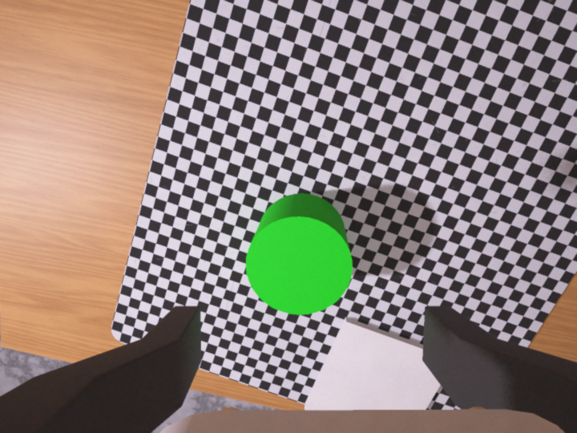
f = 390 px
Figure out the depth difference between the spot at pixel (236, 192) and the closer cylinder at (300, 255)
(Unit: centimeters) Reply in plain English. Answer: That's about 4.8 centimetres.
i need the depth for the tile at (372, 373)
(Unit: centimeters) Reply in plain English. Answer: 30.4 centimetres from the camera.
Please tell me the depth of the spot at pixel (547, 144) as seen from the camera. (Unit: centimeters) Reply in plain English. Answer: Looks like 25.2 centimetres.
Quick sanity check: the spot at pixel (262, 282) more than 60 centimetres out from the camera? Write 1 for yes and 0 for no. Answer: 0
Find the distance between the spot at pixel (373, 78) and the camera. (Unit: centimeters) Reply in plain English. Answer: Approximately 24.7 centimetres.
